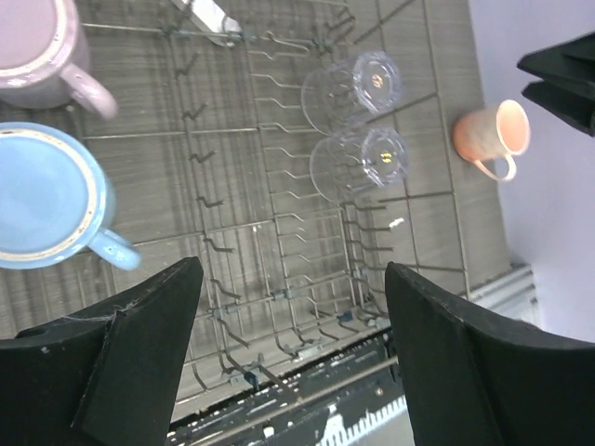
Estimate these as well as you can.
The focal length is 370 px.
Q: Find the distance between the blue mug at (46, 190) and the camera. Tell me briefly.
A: Looks like 255 mm.
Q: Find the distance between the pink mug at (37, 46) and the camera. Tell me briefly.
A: Looks like 250 mm.
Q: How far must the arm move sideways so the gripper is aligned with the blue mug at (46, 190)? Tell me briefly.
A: That's 177 mm left.
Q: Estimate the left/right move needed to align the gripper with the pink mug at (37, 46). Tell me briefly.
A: Close to 180 mm left.
